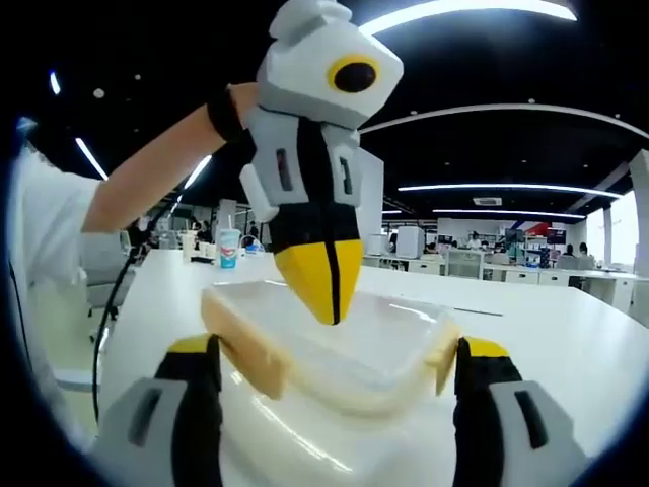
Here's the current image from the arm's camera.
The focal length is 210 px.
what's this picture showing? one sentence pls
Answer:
A wide-angle view of an open office where a grey gripper with yellow tips is at a shiny whitish object on a white table, with a second yellow-tipped device reaching in from above.
Who is nearer to the camera, the spot at (301,226) or the spot at (198,192)?
Answer:
the spot at (301,226)
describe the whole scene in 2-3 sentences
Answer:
The view looks across a white table in a large office with a dark ceiling and long strip lights. Two grey and black fingers with yellow tips sit at the bottom corners, on either side of a shiny whitish object with beige parts, and an arm from the left has a similar yellow-tipped device over it. Further back are a blue cup, more desks, some people and bright windows on the right.
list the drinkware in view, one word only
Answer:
Cups
Could you check which is nearer to the camera, the cup located at (230,247) or the point located at (243,350)?
Answer:
the point located at (243,350)
